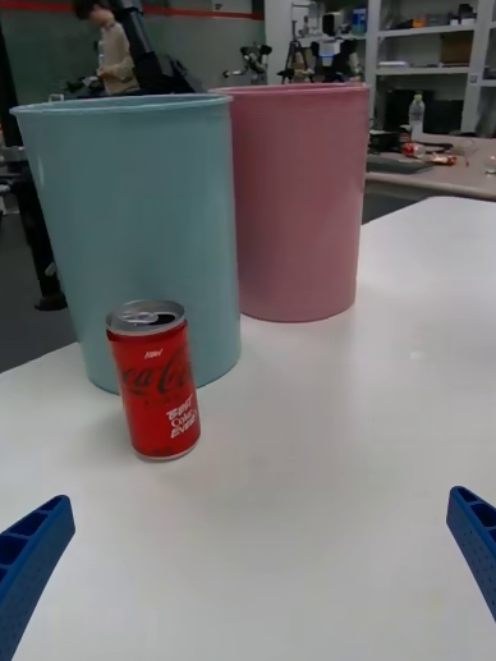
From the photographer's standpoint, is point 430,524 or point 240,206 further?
point 240,206

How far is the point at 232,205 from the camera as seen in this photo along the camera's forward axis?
417mm

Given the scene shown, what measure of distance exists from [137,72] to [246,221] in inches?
13.40

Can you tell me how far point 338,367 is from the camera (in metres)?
0.455

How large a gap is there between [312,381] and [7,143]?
2.012ft

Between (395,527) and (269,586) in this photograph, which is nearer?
(269,586)

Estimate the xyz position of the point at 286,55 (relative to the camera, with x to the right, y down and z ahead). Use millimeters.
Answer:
(544, -3786, 7154)

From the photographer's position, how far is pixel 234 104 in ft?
1.501

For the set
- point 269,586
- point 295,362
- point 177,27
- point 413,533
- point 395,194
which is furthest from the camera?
point 177,27

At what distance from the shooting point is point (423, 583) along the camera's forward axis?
0.812ft

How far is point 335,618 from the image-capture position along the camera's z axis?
0.235m

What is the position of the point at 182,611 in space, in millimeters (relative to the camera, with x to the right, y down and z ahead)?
(-33, 142, 244)

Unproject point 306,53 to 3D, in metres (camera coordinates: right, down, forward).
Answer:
(0.778, -3.678, 6.876)

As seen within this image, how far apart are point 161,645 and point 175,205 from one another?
0.898ft

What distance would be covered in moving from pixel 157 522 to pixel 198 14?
8309mm

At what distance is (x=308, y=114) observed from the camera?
445 mm

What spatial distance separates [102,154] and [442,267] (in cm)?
48.6

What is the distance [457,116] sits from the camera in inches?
257.67

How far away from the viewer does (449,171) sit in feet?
5.673

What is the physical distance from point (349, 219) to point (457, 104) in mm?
7074

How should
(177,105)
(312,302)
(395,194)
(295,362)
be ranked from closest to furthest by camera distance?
1. (177,105)
2. (295,362)
3. (312,302)
4. (395,194)

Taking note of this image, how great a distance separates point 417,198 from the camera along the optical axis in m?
1.633

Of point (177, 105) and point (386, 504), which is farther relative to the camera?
point (177, 105)
